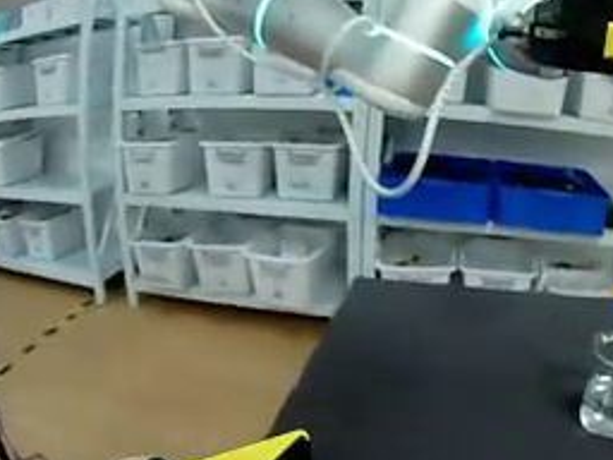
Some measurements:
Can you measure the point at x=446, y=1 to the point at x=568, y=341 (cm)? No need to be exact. 42
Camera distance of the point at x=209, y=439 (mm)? 1517
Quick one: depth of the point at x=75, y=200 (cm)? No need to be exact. 241
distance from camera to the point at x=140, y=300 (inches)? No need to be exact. 97
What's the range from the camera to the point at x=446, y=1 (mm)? 476
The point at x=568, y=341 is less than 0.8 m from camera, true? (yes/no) yes
